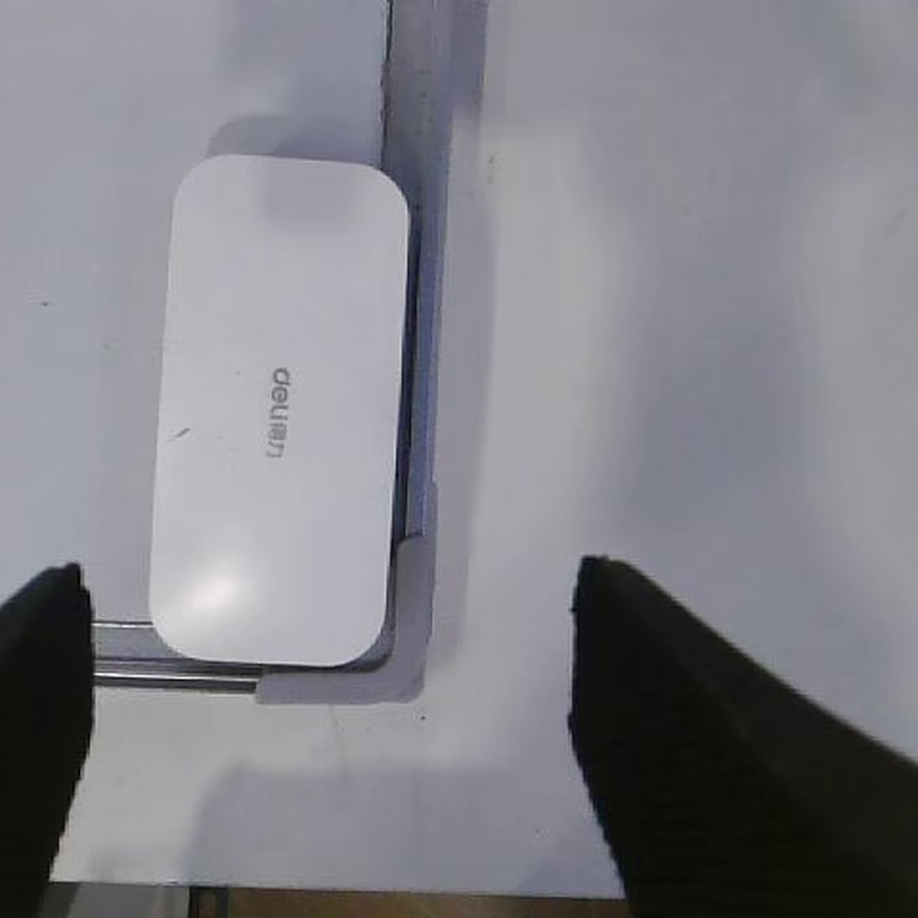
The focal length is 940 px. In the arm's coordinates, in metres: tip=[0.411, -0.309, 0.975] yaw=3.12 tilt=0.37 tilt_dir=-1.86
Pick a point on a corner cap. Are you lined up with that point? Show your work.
Corner cap: pixel (415, 612)
Going straight down, the gripper lands at: (272, 491)
Gap right in the image ≈ 0.042 m
Gap up in the image ≈ -0.038 m
Image right, in the arm's axes = (cos(yaw), sin(yaw)) = (cos(3.12), sin(3.12)) = (-1.000, 0.022)
Image up, in the arm's axes = (-sin(yaw), cos(yaw)) = (-0.022, -1.000)
Move = gap right × image right + gap up × image up = 0.042 × (-1.000, 0.022) + (-0.038) × (-0.022, -1.000) = (-0.041, 0.039) m
New position = tip + move = (0.411, -0.309) + (-0.041, 0.039) = (0.370, -0.270) m
Length of the move = √((-0.041)² + 0.039²) = 0.057 m
Lined up (within 0.02 m)? 0.057 ≥ 0.02, so no
